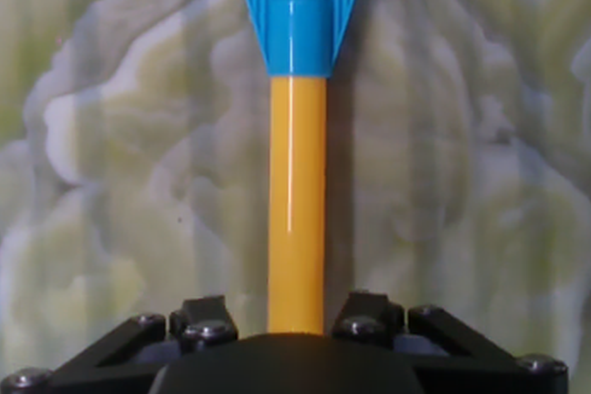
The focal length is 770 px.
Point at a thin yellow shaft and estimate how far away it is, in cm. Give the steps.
Position in the image: (294, 162)
Edges: (268, 204), (325, 205)
Size in pixels = sqrt((325 - 268)**2 + (205 - 204)**2) = 57 px
Actual size ~ 1.9 cm
Depth = focal length * actual size / size in pixels = 770 * 1.9 / 57 = 25.7 cm
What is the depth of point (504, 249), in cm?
28.5
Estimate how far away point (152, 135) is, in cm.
27.8
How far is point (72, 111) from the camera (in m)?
0.277
